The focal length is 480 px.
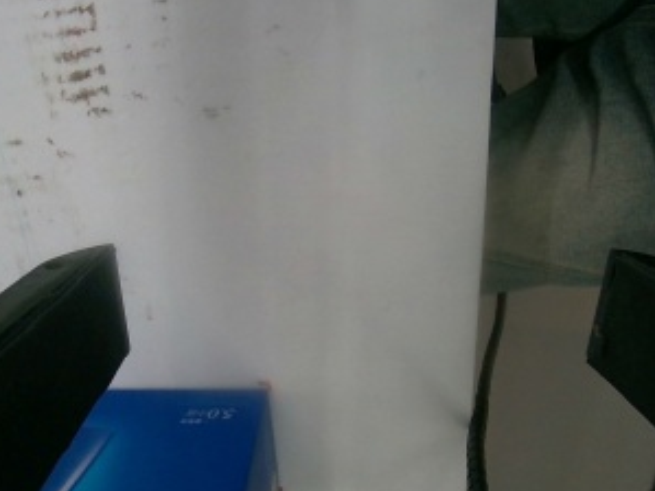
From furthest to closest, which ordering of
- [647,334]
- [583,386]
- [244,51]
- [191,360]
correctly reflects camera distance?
[583,386]
[191,360]
[244,51]
[647,334]

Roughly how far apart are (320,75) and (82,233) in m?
0.181

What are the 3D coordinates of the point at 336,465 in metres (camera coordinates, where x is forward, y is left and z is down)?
(0.352, -0.006, 0.163)

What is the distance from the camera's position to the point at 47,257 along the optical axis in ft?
1.002

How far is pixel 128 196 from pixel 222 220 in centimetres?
6.1

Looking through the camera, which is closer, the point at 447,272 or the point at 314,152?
the point at 314,152

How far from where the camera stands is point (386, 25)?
0.855 feet

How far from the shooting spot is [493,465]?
1.142m

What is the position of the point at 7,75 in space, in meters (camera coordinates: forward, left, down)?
(0.271, 0.189, -0.100)

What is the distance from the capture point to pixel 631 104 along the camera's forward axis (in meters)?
0.378

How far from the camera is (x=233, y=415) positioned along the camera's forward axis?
30.7cm

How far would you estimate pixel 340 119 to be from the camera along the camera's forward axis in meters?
0.276

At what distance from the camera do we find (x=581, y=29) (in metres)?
0.399

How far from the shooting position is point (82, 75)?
0.271 meters

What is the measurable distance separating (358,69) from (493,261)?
22.4 centimetres

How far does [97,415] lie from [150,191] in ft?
0.501

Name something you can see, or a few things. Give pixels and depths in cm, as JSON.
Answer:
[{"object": "blue box", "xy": [176, 452], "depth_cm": 27.6}]

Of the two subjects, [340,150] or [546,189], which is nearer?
[340,150]
